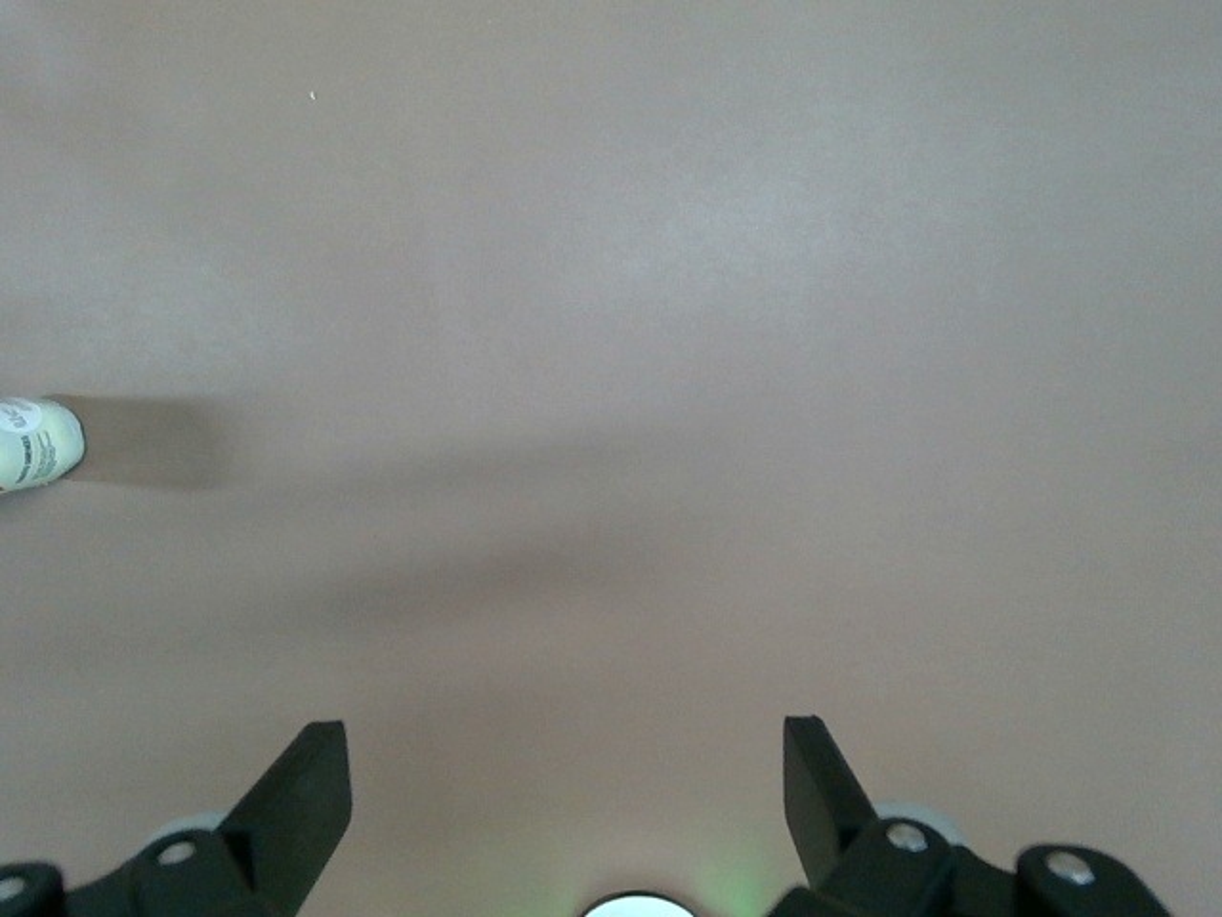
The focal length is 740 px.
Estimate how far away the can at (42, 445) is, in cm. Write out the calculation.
True size: about 7.0 cm
Opposite edges: (42, 400), (42, 484)
Apparent size = 484 - 400 = 84 px
Depth = focal length * true size / apparent size = 740 * 7.0 / 84 = 61.7 cm
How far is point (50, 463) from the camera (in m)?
0.597
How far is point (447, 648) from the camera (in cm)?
67.6
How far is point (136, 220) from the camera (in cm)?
61.0
